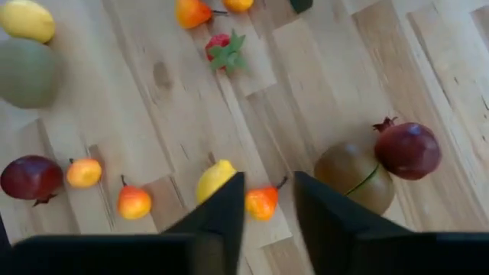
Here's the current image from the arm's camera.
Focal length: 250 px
(1) Position of the dark red pomegranate w.r.t. the fingertips, camera axes x right, y up, z backward, in centimetres.
Solution: (11.2, 1.0, -8.2)
(2) Give me the position of the kiwi, taking the gripper's closed fingertip point as the reference, in centimetres along the camera axes (x right, y up, z backward).
Solution: (7.0, -1.1, -8.7)
